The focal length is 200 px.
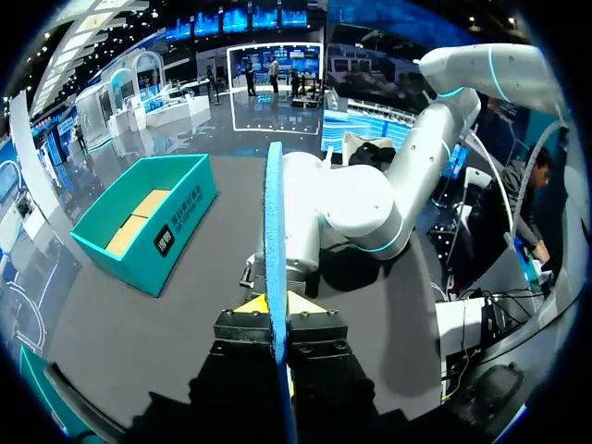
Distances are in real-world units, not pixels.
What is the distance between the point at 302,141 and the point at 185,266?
3183 millimetres

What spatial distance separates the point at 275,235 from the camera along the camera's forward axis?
0.293 ft

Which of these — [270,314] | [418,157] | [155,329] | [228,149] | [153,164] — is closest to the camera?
[270,314]

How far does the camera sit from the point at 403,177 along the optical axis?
0.273 metres

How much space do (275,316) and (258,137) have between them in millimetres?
3604

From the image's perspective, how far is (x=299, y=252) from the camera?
0.829ft

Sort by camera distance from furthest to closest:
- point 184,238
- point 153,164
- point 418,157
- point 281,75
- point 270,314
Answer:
point 281,75 > point 153,164 > point 184,238 > point 418,157 > point 270,314

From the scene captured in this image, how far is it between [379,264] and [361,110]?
1.948 m

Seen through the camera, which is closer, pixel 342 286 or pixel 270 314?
pixel 270 314

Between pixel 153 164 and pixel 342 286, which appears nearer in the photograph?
pixel 342 286

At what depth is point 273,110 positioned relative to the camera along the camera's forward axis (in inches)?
174.78

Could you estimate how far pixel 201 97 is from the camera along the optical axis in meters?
4.144

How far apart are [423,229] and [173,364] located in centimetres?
195.7

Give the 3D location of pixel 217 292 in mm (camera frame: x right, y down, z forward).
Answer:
(-145, 144, 359)

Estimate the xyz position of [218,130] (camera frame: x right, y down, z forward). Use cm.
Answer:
(-149.5, -191.4, 364.5)

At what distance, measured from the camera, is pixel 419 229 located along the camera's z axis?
1525 mm

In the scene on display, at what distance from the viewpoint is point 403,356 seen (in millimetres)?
254

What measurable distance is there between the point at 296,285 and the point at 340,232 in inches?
3.58

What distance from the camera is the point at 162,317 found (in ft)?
0.995

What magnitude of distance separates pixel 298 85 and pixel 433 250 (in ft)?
18.615

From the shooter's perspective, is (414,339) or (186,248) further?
(186,248)

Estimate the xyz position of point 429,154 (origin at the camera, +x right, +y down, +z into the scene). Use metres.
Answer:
(0.230, -0.109, 0.248)

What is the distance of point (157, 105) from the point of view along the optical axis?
12.674ft
